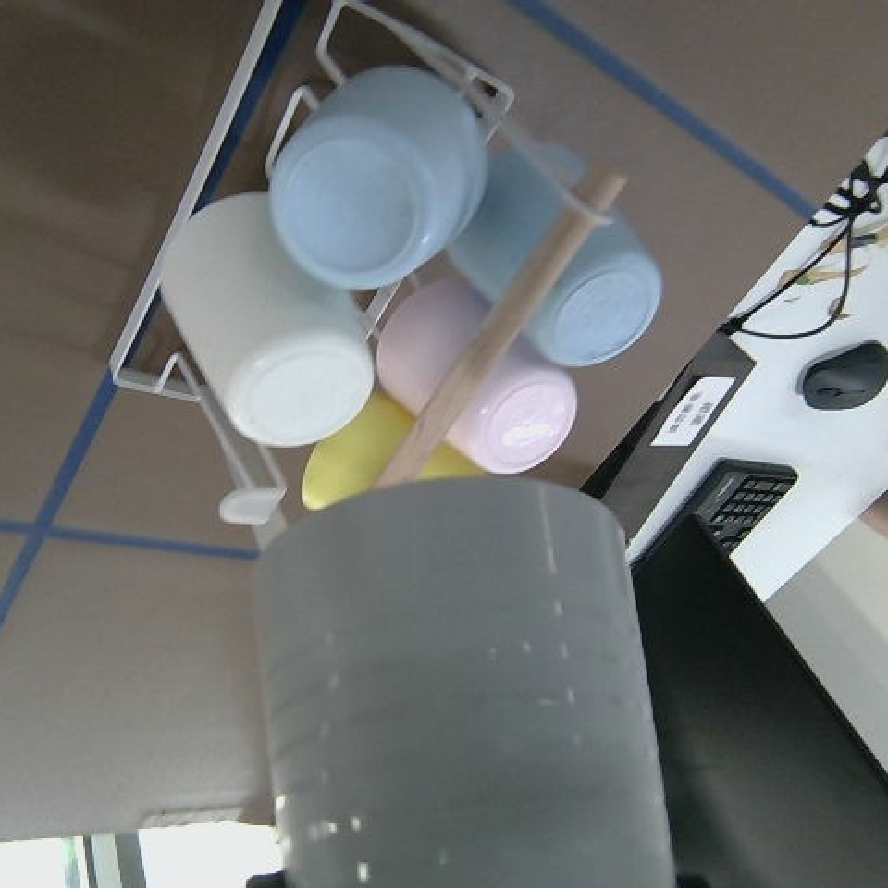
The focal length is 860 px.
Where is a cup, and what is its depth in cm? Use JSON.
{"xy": [272, 333], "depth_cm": 29.7}
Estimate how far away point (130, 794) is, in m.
0.788
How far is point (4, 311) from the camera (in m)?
0.425
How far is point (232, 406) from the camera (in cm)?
30.9
